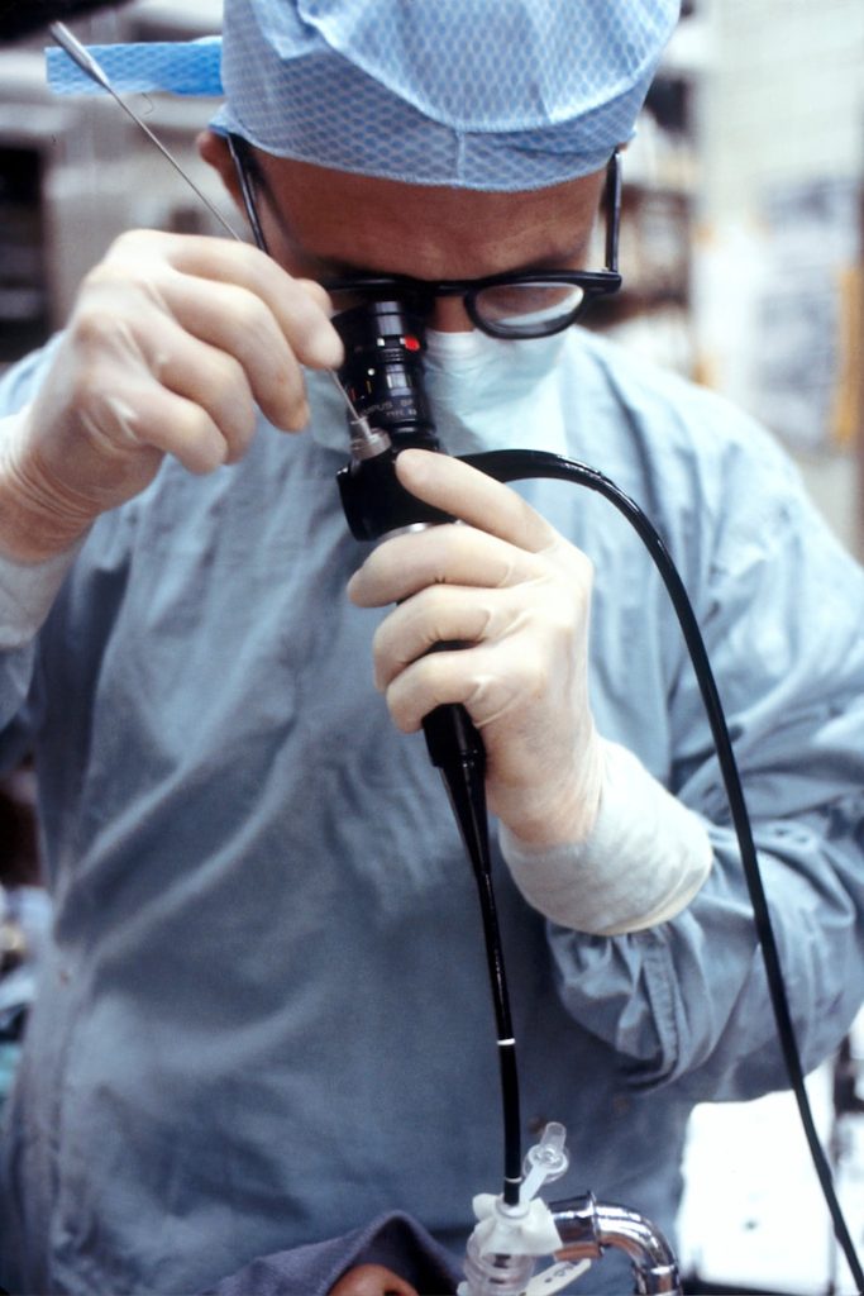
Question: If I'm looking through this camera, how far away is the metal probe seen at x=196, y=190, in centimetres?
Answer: The metal probe seen at x=196, y=190 has a depth from the camera of 61.0 cm.

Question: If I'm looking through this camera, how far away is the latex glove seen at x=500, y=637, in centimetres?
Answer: The latex glove seen at x=500, y=637 has a depth from the camera of 64.8 cm.

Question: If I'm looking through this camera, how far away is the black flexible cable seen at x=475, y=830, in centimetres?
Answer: The black flexible cable seen at x=475, y=830 has a depth from the camera of 64.1 cm.

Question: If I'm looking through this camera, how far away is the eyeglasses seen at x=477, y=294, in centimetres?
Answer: The eyeglasses seen at x=477, y=294 has a depth from the camera of 66.5 cm.

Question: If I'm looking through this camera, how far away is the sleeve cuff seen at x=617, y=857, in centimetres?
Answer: The sleeve cuff seen at x=617, y=857 has a depth from the camera of 68.6 cm.

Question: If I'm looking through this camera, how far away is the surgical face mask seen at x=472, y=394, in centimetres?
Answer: The surgical face mask seen at x=472, y=394 has a depth from the camera of 69.9 cm.

